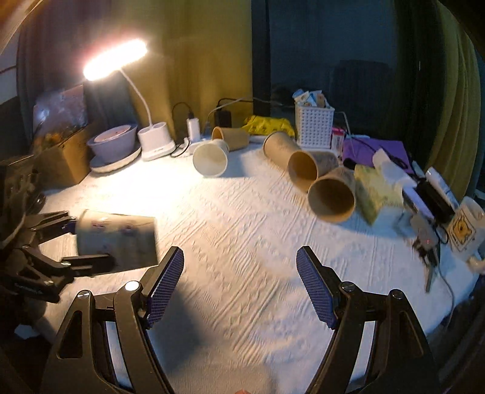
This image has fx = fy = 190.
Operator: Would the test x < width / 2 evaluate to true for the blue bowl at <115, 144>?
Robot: yes
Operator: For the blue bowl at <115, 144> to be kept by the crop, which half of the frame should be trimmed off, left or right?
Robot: right
